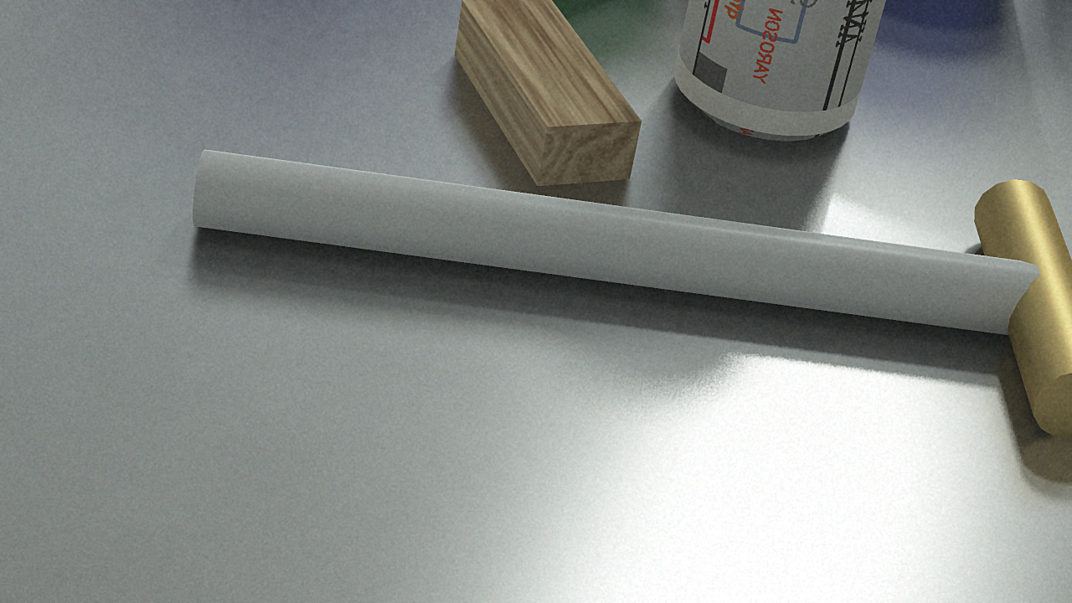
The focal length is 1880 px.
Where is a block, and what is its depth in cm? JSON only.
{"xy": [547, 91], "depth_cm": 66.6}
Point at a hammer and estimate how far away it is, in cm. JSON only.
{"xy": [686, 252], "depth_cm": 60.2}
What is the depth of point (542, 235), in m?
0.599
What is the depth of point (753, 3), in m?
0.676
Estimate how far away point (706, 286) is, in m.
0.608
